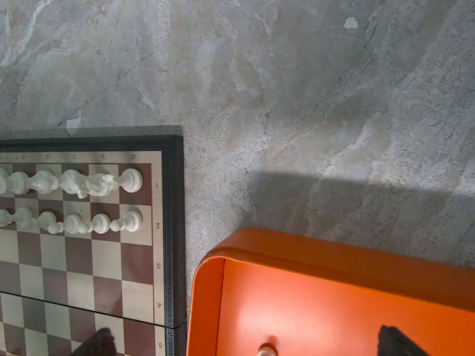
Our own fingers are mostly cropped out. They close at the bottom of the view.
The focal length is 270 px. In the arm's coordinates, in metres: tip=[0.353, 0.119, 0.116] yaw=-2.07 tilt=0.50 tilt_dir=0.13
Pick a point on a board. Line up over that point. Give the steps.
Board: pixel (41, 287)
Going straight down, the gripper lands at: (285, 253)
Gap right in the image ≈ -0.233 m
Gap up in the image ≈ -0.049 m
Image right, in the arm's axes = (cos(yaw), sin(yaw)) = (cos(-2.07), sin(-2.07)) = (-0.479, -0.878)
Image up, in the arm's axes = (-sin(yaw), cos(yaw)) = (0.878, -0.479)
Move = gap right × image right + gap up × image up = -0.233 × (-0.479, -0.878) + (-0.049) × (0.878, -0.479) = (0.069, 0.228) m
New position = tip + move = (0.353, 0.119) + (0.069, 0.228) = (0.422, 0.347) m
Length of the move = √(0.069² + 0.228²) = 0.238 m
Lined up to begin with (within 0.02 m)? 0.238 ≥ 0.02, so no
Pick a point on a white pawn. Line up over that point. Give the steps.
White pawn: pixel (130, 221)
Going straight down, the gripper lands at: (285, 253)
Gap right in the image ≈ -0.119 m
Gap up in the image ≈ 0.019 m
Image right, in the arm's axes = (cos(yaw), sin(yaw)) = (cos(-2.07), sin(-2.07)) = (-0.479, -0.878)
Image up, in the arm's axes = (-sin(yaw), cos(yaw)) = (0.878, -0.479)
Move = gap right × image right + gap up × image up = -0.119 × (-0.479, -0.878) + 0.019 × (0.878, -0.479) = (0.074, 0.095) m
New position = tip + move = (0.353, 0.119) + (0.074, 0.095) = (0.427, 0.214) m
Length of the move = √(0.074² + 0.095²) = 0.120 m
Lined up to begin with (within 0.02 m)? 0.120 ≥ 0.02, so no
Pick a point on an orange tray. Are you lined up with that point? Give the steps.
Orange tray: pixel (306, 295)
Going straight down, the gripper lands at: (285, 253)
Gap right in the image ≈ 0.015 m
Gap up in the image ≈ -0.028 m
Image right, in the arm's axes = (cos(yaw), sin(yaw)) = (cos(-2.07), sin(-2.07)) = (-0.479, -0.878)
Image up, in the arm's axes = (-sin(yaw), cos(yaw)) = (0.878, -0.479)
Move = gap right × image right + gap up × image up = 0.015 × (-0.479, -0.878) + (-0.028) × (0.878, -0.479) = (-0.032, 0.000) m
New position = tip + move = (0.353, 0.119) + (-0.032, 0.000) = (0.321, 0.119) m
Length of the move = √((-0.032)² + 0.000²) = 0.032 m
Lined up (within 0.02 m)? 0.032 ≥ 0.02, so no
